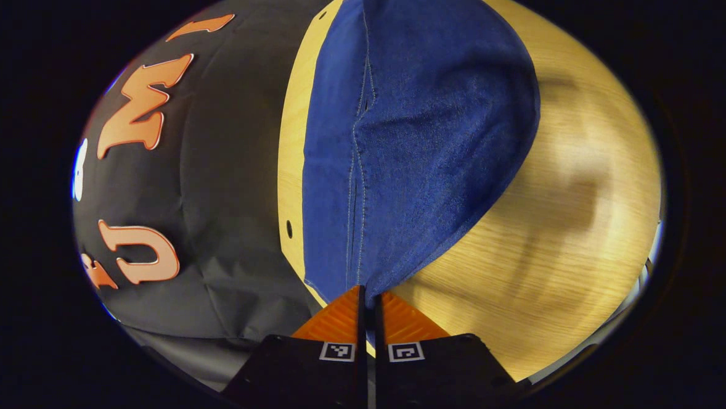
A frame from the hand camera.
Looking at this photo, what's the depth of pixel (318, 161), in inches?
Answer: Looks like 13.1 inches.
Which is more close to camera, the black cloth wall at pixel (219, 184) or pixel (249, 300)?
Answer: Closer: the black cloth wall at pixel (219, 184)
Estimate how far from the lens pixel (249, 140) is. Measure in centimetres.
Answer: About 56.0 centimetres.
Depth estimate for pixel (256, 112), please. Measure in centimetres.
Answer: 54.3 centimetres, roughly.
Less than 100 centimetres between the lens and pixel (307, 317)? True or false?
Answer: True.
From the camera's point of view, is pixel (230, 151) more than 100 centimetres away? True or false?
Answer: False.
